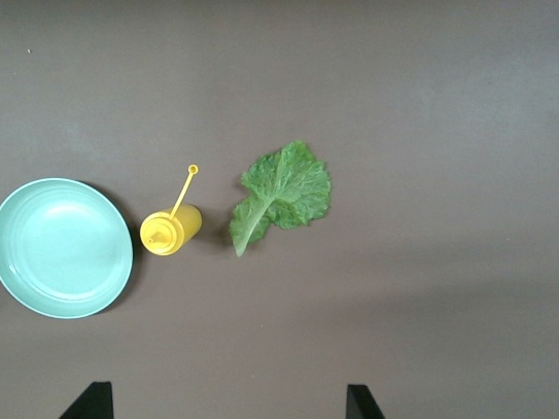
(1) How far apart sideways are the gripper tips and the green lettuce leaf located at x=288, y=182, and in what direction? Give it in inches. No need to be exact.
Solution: right: 2 in
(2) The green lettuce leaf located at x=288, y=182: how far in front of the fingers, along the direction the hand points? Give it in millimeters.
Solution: approximately 391 mm
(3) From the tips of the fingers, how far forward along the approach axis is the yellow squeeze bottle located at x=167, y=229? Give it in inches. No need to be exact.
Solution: approximately 10 in
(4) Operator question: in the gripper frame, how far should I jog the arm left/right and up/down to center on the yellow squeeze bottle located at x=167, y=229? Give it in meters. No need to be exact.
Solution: left: 0.08 m / up: 0.05 m
